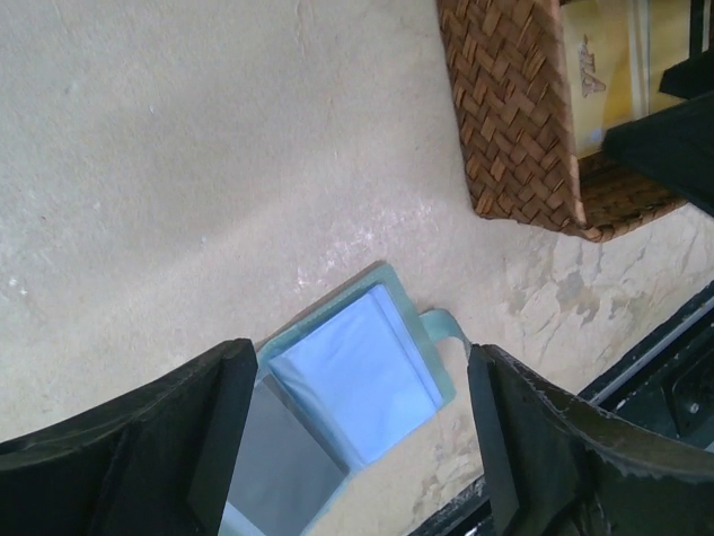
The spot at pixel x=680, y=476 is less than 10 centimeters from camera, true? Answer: Yes
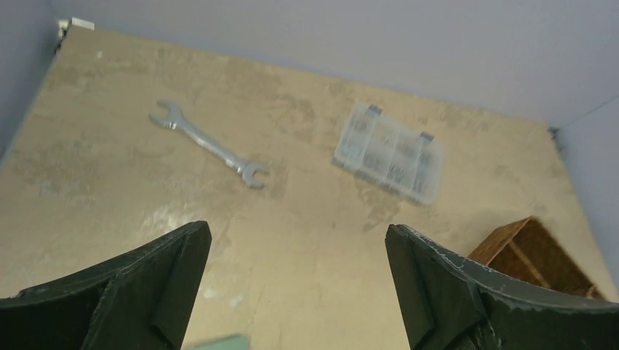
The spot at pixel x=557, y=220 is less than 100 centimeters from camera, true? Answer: Yes
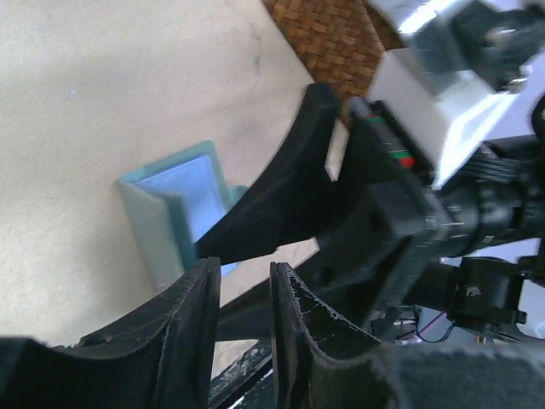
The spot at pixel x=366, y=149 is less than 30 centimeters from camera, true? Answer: Yes
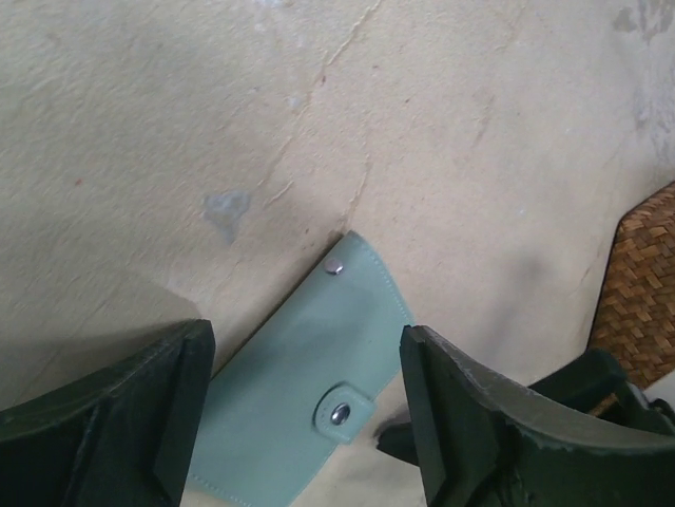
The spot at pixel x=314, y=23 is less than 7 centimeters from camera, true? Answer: No
